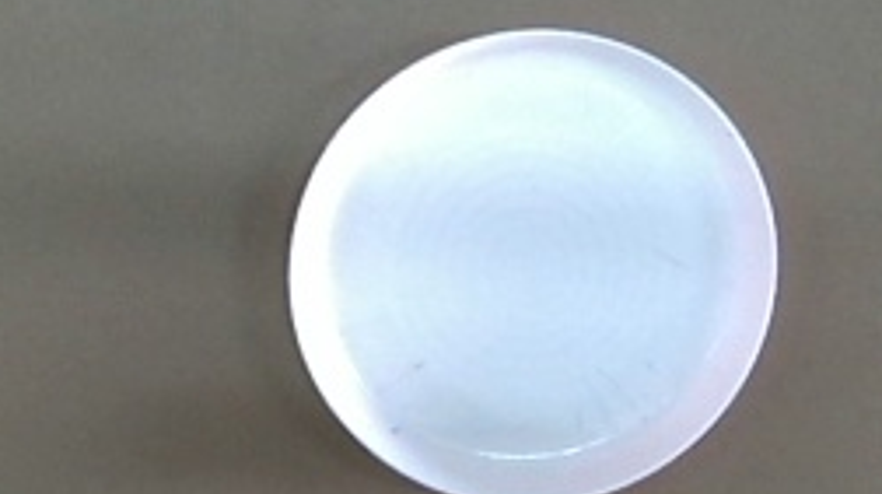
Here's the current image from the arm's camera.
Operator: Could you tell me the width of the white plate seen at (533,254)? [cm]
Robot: 18.5 cm
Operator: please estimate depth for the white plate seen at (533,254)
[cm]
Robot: I'd say 52.7 cm.
